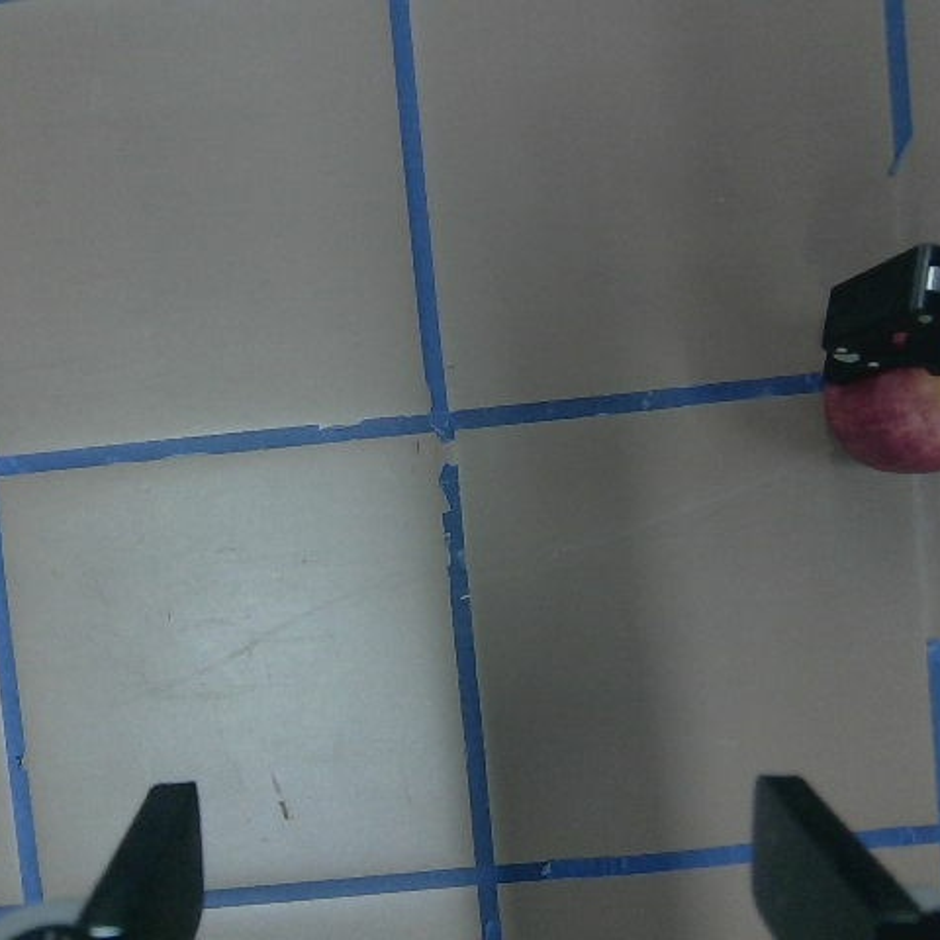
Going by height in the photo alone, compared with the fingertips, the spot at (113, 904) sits lower.
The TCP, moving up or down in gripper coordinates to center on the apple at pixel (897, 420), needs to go 5 cm up.
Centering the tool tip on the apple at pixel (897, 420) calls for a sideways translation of 21 cm to the right.
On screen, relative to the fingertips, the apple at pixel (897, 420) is higher.
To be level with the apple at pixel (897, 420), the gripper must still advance 25 cm.
